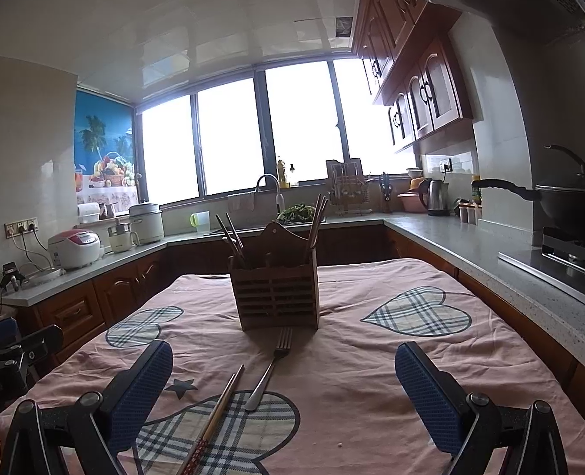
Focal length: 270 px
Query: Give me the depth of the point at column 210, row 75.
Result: 85.2 in
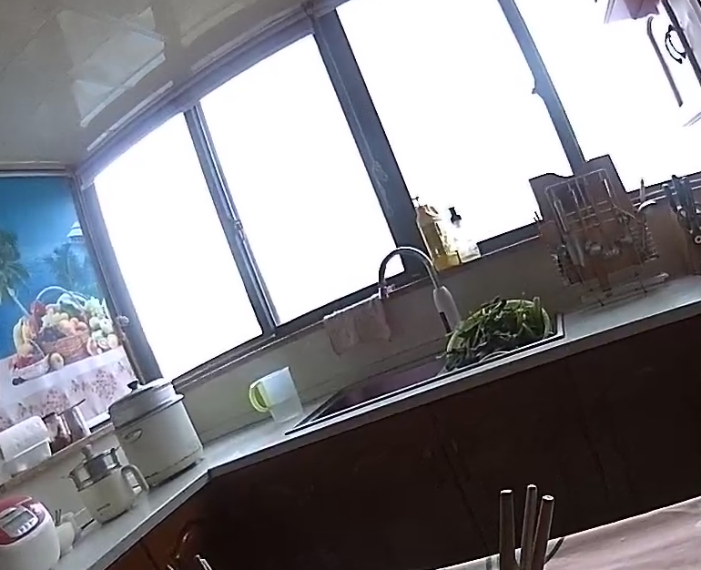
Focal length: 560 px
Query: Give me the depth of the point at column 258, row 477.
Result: 59.3 in
